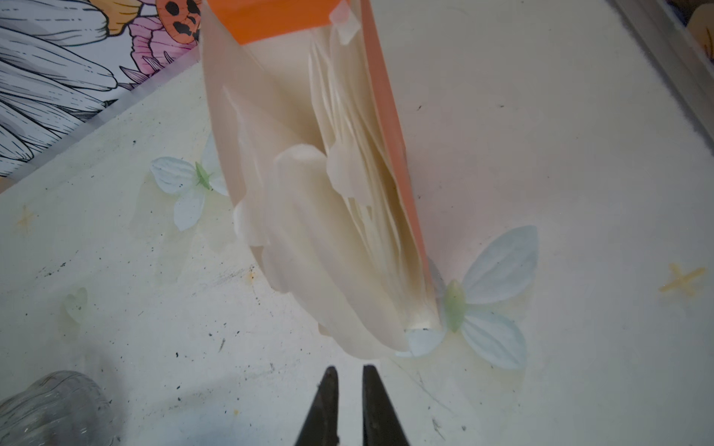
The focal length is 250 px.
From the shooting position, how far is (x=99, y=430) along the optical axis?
20.4cm

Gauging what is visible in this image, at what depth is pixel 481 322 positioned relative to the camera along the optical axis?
0.17 metres

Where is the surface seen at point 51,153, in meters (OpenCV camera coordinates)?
(-0.388, -0.083, 0.313)

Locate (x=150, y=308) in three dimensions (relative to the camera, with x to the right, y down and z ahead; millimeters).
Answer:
(-195, 75, 227)

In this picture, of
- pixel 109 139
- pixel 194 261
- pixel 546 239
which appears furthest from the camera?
pixel 109 139

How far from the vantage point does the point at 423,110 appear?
19.9cm

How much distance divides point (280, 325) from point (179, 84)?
0.25m

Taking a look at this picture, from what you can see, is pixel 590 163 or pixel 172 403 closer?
pixel 590 163

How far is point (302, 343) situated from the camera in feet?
0.62

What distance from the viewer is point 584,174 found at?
0.17 metres

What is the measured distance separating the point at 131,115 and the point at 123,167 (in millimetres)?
55

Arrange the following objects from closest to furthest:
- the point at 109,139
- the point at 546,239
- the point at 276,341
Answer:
the point at 546,239 → the point at 276,341 → the point at 109,139

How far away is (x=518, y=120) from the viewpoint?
0.18 m

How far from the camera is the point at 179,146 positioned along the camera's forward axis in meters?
0.25

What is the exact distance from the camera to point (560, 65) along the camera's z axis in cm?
18.4

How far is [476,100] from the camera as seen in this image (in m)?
0.19

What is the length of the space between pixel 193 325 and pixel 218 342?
0.096 feet

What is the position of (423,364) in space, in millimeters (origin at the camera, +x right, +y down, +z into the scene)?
(46, 91, 169)

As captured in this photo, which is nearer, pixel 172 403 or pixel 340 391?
pixel 340 391

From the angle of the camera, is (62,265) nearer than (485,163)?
No

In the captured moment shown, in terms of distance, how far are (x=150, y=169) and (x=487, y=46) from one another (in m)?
0.32

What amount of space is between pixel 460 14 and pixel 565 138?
0.12 m

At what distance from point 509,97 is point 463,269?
0.12m
